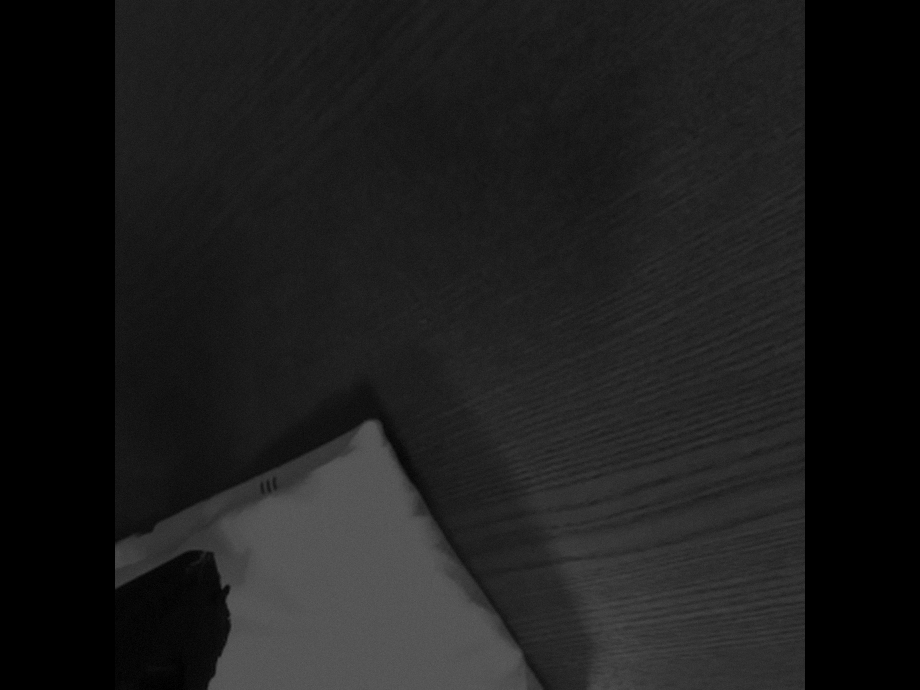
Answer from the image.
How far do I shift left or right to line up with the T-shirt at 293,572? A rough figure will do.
Left by 10 cm.
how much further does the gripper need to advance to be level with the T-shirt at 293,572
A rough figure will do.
14 cm.
